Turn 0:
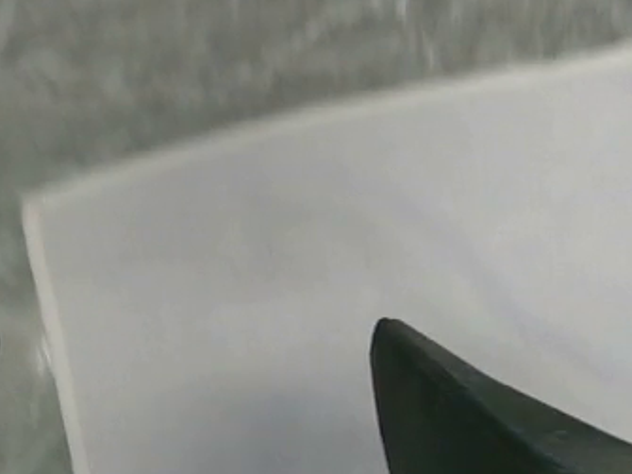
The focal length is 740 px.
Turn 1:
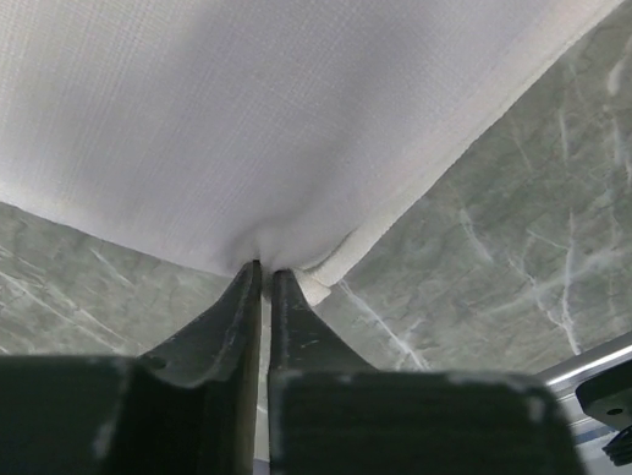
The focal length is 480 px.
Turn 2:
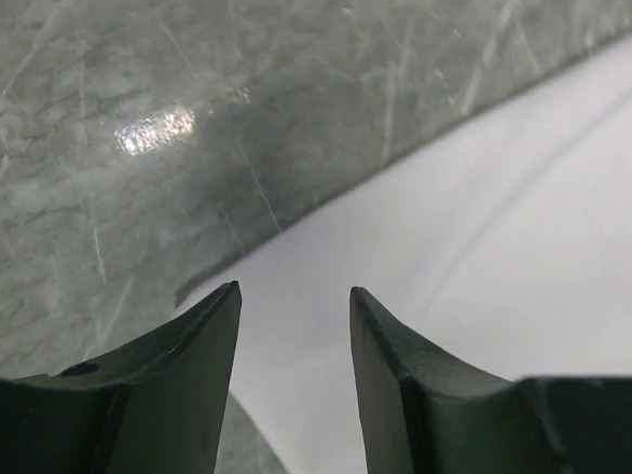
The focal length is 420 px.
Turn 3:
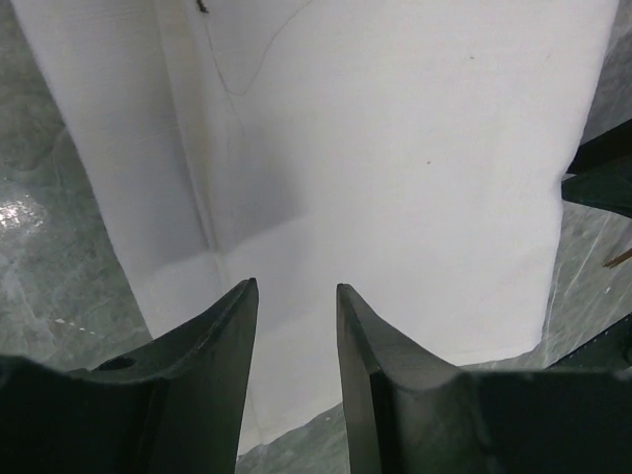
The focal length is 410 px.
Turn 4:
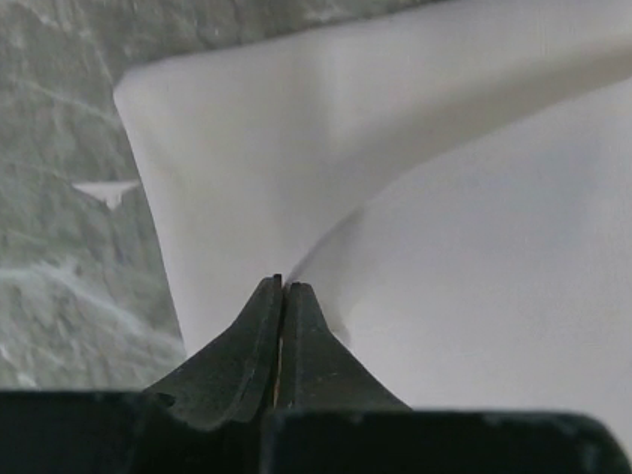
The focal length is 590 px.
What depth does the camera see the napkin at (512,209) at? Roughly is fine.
approximately 181 mm

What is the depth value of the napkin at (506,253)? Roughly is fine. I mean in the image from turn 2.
approximately 268 mm

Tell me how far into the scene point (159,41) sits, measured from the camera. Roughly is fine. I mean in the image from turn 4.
approximately 205 mm

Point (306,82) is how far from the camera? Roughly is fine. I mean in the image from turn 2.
approximately 218 mm

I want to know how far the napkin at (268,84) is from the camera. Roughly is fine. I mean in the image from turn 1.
approximately 108 mm

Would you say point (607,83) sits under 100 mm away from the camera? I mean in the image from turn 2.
nope

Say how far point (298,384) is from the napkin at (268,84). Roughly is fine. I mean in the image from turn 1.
approximately 88 mm

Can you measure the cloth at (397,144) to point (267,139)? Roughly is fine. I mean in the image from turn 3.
approximately 68 mm

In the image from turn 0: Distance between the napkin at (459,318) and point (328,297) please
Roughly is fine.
approximately 69 mm

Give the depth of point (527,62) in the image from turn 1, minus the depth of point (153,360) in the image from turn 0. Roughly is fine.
-263 mm

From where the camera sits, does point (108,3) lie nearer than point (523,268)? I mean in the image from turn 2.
yep

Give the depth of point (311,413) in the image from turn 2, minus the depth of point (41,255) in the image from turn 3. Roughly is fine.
126 mm

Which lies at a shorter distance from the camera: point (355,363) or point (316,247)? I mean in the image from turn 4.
point (355,363)

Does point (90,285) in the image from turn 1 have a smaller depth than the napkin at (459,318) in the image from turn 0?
yep

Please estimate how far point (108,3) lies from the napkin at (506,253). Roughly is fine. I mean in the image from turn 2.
approximately 257 mm

